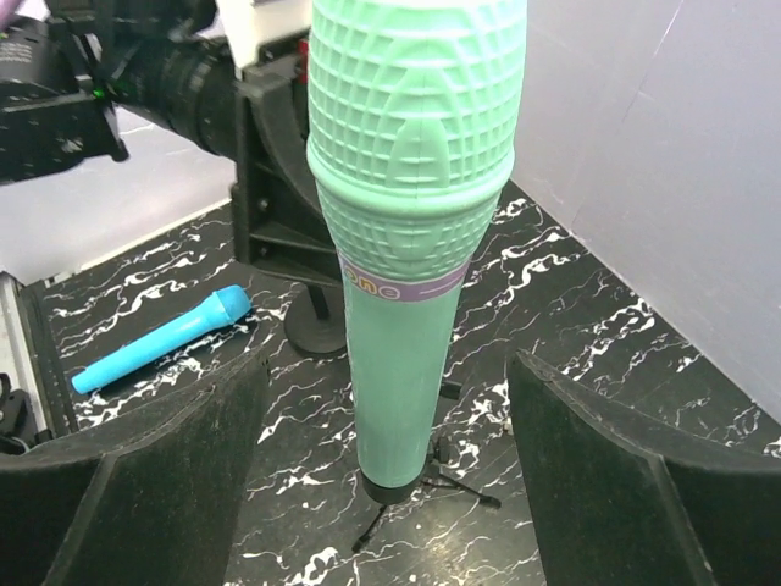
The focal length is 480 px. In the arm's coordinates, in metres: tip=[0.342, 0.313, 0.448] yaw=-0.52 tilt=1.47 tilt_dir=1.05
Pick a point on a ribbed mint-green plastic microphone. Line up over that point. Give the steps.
Ribbed mint-green plastic microphone: at (403, 184)
Going straight down, the gripper lands at: (386, 361)
Offset right in the picture: about 0.006 m
Offset up in the picture: about 0.001 m
Picture right, in the arm's axes = (cos(yaw), sin(yaw)) = (cos(-0.52), sin(-0.52)) = (0.868, -0.497)
Picture up, in the arm's axes = (-sin(yaw), cos(yaw)) = (0.497, 0.868)
Move = offset right * picture right + offset up * picture up = 0.006 * (0.868, -0.497) + 0.001 * (0.497, 0.868) = (0.006, -0.002) m
Target = tip + move = (0.342, 0.313) + (0.006, -0.002) = (0.348, 0.311) m
Distance to move = sqrt(0.006^2 + (-0.002)^2) = 0.006 m
Lined up before moving (within 0.02 m)? 0.006 < 0.02, so yes
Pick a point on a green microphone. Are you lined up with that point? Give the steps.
Green microphone: at (408, 243)
Going straight down, the gripper lands at: (386, 361)
Offset right in the picture: about 0.008 m
Offset up in the picture: about -0.001 m
Picture right, in the arm's axes = (cos(yaw), sin(yaw)) = (cos(-0.52), sin(-0.52)) = (0.868, -0.497)
Picture up, in the arm's axes = (-sin(yaw), cos(yaw)) = (0.497, 0.868)
Move = offset right * picture right + offset up * picture up = 0.008 * (0.868, -0.497) + (-0.001) * (0.497, 0.868) = (0.006, -0.005) m
Target = tip + move = (0.342, 0.313) + (0.006, -0.005) = (0.348, 0.308) m
Distance to move = sqrt(0.006^2 + (-0.005)^2) = 0.008 m
Lined up (within 0.02 m)? 0.008 < 0.02, so yes
